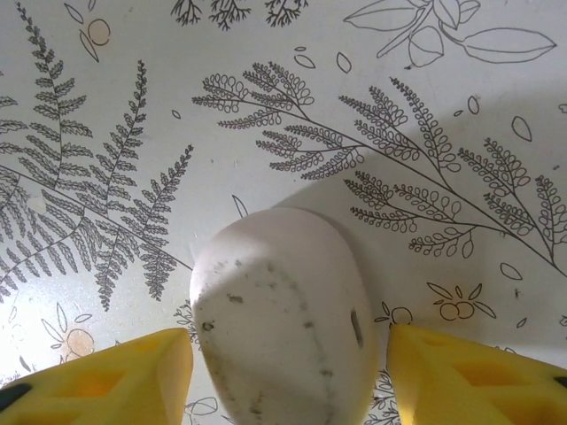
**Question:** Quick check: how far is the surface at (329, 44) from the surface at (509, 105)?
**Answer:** Taking depth into account, the surface at (329, 44) and the surface at (509, 105) are 1.9in apart.

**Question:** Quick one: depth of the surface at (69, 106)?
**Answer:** Looking through the camera, the surface at (69, 106) is about 4.2in away.

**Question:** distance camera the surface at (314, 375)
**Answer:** The distance from the camera to the surface at (314, 375) is 3.0in.

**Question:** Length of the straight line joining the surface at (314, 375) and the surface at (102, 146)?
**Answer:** In the real scene, the surface at (314, 375) and the surface at (102, 146) are separated by 3.5in, point to point.

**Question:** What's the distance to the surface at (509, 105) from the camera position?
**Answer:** Seen from the camera, the surface at (509, 105) lies at a depth of 3.4in.

